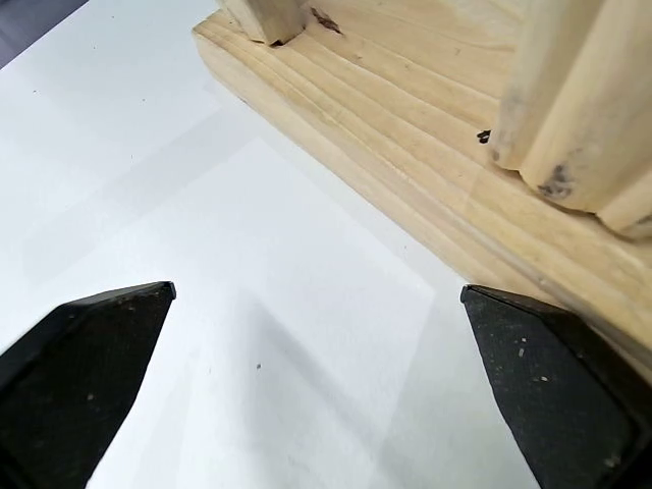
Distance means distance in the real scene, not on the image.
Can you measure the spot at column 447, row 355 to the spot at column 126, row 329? About 9.5 centimeters
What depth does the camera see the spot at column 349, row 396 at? About 10.5 centimeters
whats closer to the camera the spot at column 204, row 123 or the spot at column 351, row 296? The spot at column 351, row 296
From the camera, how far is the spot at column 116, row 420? About 7.2 centimeters
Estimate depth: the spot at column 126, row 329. About 7.6 centimeters
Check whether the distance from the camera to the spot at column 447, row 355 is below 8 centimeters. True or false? False
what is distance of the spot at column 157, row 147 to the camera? About 18.4 centimeters
